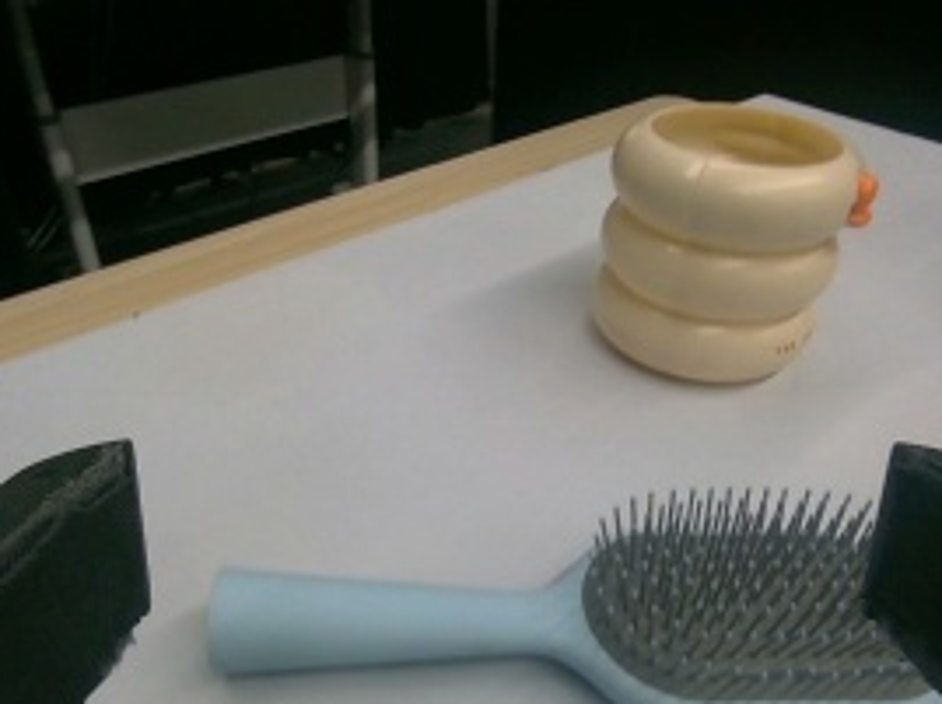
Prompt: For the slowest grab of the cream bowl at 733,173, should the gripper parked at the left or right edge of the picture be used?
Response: left

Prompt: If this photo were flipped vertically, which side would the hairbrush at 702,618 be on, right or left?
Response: right

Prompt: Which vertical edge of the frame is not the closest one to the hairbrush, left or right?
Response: left

